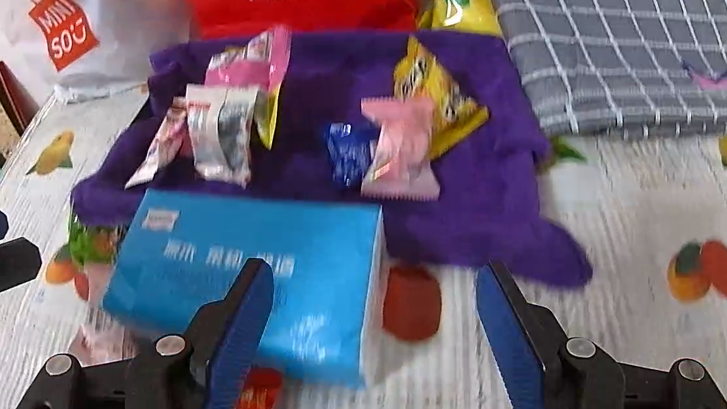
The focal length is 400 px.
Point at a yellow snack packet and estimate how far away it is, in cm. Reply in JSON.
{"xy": [462, 6], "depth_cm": 36.8}
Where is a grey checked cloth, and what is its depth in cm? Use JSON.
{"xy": [625, 38], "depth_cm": 33.0}
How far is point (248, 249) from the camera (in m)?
0.198
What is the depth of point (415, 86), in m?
0.295
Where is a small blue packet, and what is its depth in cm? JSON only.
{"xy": [349, 145], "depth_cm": 28.7}
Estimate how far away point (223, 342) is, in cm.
7.6
